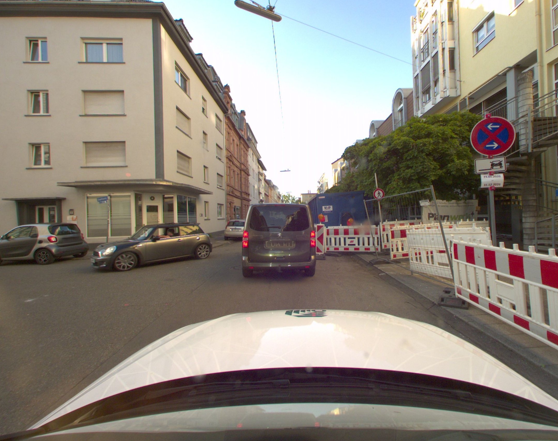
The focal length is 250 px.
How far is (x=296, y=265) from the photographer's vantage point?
5.91m

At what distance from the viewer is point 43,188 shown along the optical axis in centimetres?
1436

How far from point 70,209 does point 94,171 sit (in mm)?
2313

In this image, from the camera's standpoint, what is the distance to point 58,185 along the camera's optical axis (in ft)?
47.0

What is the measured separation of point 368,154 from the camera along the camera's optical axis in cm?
1011

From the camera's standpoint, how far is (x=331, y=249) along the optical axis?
996cm

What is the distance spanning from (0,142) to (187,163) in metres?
8.86

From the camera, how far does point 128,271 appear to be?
7.93m

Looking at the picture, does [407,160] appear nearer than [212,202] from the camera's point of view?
Yes

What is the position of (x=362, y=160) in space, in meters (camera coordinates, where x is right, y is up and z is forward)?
(3.73, 2.61, 10.77)

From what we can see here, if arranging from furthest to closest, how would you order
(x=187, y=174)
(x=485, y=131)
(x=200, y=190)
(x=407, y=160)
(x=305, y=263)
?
1. (x=187, y=174)
2. (x=200, y=190)
3. (x=407, y=160)
4. (x=305, y=263)
5. (x=485, y=131)

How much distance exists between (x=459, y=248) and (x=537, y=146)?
625 centimetres

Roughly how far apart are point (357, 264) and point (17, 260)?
1248 cm

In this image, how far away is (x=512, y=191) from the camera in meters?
7.73

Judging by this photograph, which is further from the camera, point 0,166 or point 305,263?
point 0,166

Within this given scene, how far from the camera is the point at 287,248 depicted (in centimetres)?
601

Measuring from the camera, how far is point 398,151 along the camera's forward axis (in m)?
9.10

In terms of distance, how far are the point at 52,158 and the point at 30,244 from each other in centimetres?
623

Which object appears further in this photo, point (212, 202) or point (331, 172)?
point (331, 172)

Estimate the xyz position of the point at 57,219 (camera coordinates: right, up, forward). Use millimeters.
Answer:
(-11927, 79, 14933)

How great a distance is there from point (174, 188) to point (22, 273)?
800cm

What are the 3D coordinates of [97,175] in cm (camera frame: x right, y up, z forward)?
(-946, 235, 1420)

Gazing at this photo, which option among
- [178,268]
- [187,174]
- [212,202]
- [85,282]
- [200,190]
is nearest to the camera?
[85,282]
